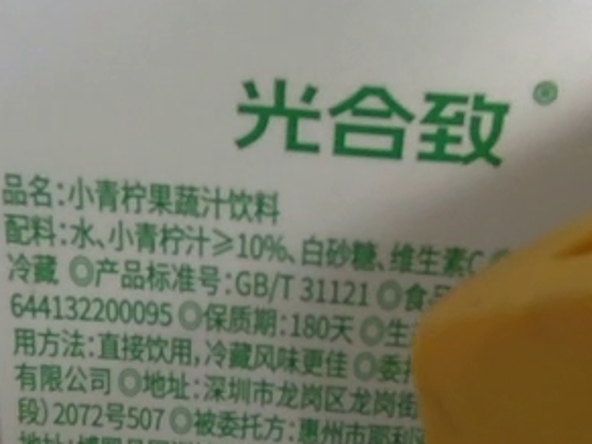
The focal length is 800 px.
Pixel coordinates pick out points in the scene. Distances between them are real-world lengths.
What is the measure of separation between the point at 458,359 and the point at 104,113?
0.027 metres

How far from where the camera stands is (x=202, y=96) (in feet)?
0.171

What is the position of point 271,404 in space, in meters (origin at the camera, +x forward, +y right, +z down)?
(0.057, -0.002, 0.013)

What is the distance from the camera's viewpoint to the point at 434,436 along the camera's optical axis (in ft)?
0.163

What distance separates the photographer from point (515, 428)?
4.3cm

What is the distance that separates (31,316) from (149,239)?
0.011m

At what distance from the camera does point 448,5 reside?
51 mm

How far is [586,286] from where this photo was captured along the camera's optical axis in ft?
0.126

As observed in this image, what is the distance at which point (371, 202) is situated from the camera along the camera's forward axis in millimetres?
53

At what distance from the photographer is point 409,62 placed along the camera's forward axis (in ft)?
0.167

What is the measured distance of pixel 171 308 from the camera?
5.6 cm

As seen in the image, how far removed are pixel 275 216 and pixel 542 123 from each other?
1.8 cm

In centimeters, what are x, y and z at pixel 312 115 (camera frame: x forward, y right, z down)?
(5.2, 0.1, -0.7)
